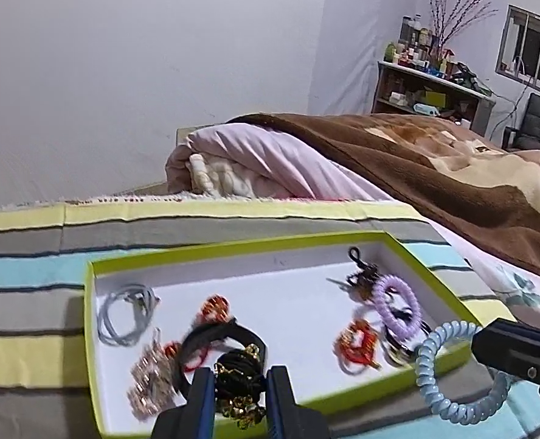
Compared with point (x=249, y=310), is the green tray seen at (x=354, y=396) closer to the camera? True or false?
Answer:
True.
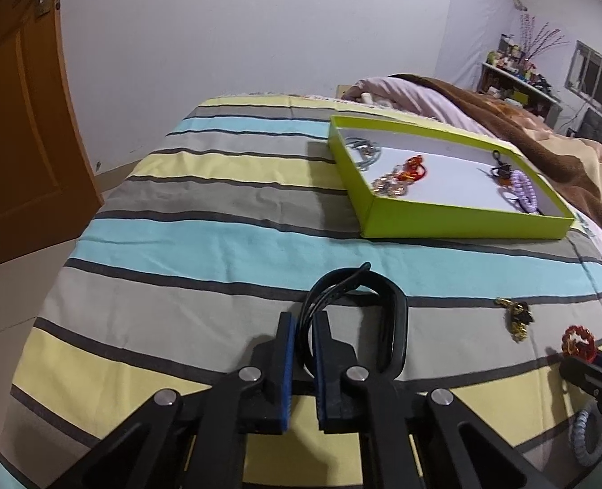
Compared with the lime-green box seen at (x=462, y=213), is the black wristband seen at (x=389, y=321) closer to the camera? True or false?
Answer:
True.
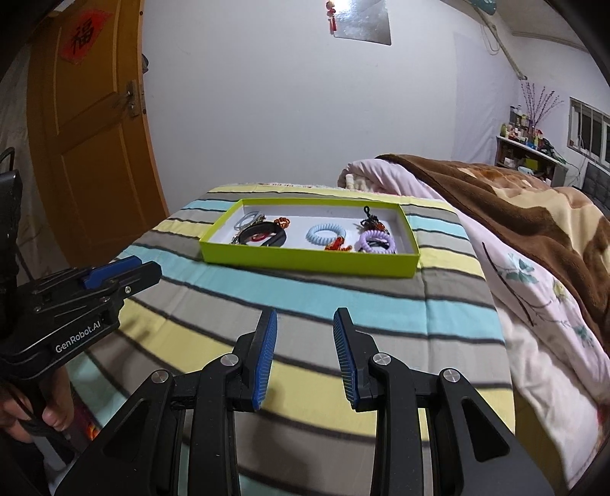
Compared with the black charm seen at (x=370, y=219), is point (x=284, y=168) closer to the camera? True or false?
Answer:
False.
